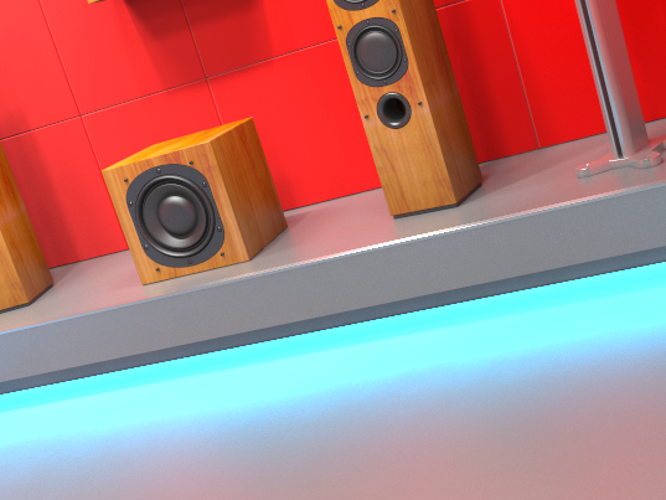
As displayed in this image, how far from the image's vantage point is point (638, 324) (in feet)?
8.08

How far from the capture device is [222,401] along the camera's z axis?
2818 mm

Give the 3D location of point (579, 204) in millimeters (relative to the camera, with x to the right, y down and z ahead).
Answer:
(592, -110, 2641)

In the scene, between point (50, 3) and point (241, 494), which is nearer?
point (241, 494)

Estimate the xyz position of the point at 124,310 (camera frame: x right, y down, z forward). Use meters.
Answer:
(-0.59, 0.17, 3.09)

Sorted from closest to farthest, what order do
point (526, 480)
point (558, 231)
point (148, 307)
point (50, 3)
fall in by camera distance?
point (526, 480), point (558, 231), point (148, 307), point (50, 3)

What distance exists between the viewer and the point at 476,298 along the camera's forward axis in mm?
3001

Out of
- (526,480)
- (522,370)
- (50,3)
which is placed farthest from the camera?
(50,3)

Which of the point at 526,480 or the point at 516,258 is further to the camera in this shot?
the point at 516,258

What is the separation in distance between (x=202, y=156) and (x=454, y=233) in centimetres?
77

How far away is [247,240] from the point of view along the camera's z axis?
315 centimetres

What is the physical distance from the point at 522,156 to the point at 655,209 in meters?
0.84

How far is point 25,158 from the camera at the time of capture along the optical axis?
3.95m

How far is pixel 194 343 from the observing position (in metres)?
3.29

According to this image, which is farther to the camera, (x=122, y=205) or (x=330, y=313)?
(x=122, y=205)

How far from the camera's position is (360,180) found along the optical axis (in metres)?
3.62

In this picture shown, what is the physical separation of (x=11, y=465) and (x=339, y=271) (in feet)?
3.23

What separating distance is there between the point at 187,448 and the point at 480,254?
0.86 meters

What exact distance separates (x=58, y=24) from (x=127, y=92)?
326 mm

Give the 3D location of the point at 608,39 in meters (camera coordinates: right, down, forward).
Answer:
(0.70, -0.53, 2.80)

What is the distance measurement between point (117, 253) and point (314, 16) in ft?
3.70

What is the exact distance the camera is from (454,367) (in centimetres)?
255

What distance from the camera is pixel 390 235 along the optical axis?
2.92 m
